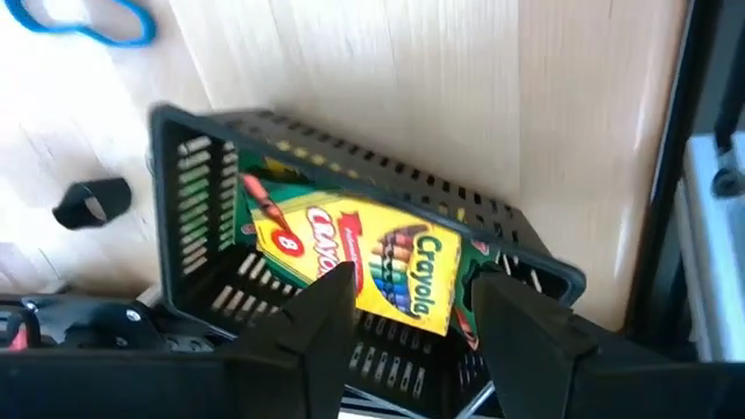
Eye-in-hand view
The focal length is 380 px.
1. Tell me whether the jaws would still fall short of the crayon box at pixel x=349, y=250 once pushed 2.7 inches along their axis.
nope
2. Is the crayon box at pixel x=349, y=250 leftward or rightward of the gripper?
left
